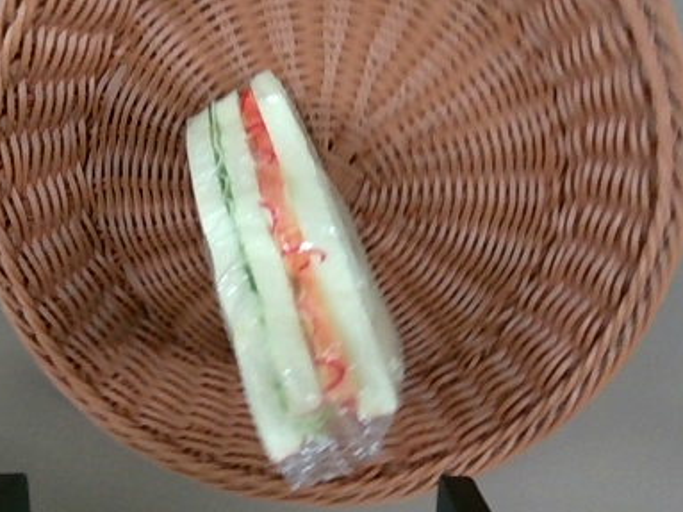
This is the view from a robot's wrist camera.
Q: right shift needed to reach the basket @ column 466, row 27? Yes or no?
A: yes
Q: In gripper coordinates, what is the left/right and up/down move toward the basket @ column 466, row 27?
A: 8.8 centimetres right, 12.9 centimetres up
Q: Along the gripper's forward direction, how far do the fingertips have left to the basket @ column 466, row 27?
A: 15.3 centimetres
